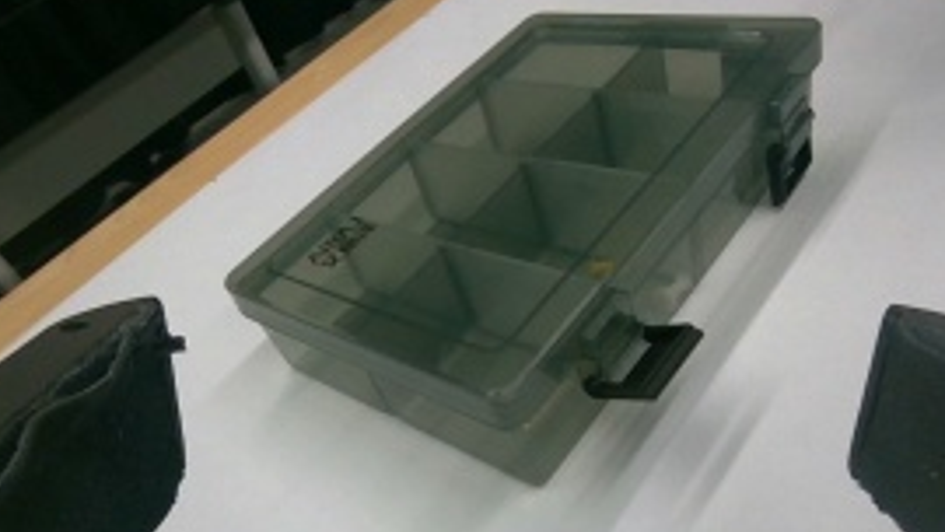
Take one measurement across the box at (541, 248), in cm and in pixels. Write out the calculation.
Real size: about 21.1 cm
Opposite edges: (367, 400), (809, 17)
Size in pixels = sqrt((809 - 367)^2 + (400 - 17)^2) = 585 px
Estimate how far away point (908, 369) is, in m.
0.09
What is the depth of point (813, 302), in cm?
24.5
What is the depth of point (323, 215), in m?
0.29
